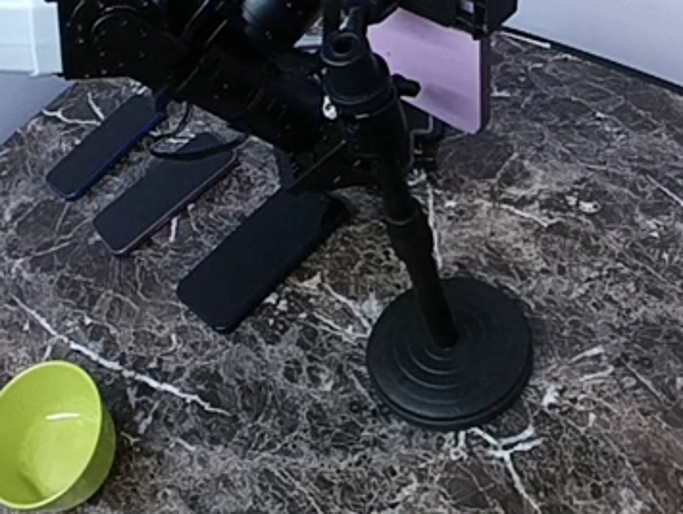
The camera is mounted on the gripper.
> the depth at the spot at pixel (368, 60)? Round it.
10 in.
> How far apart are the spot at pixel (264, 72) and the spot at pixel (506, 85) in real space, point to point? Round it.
11 in.
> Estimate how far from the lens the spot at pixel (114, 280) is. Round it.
22 in.
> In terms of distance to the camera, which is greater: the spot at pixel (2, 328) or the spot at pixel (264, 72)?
The spot at pixel (2, 328).
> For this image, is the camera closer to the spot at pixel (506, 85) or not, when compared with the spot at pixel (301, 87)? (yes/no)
No.
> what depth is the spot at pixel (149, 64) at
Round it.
14 in.
